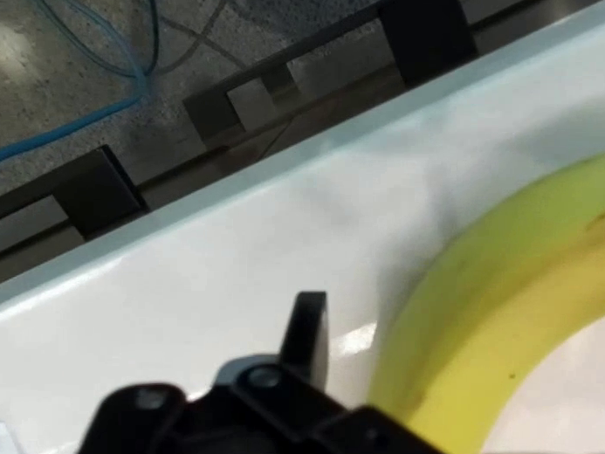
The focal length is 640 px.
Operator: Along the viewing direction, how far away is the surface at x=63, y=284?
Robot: 205 millimeters
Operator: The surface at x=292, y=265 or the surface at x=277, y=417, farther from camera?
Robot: the surface at x=292, y=265
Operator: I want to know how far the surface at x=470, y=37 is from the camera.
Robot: 276 millimeters
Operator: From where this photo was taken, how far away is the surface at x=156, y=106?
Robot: 1092 millimeters
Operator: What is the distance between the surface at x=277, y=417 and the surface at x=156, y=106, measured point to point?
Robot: 1040 millimeters
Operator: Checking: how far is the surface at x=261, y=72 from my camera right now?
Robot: 525 millimeters
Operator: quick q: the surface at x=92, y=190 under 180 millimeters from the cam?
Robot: nope
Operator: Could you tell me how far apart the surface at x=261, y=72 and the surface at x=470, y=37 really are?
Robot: 273 millimeters
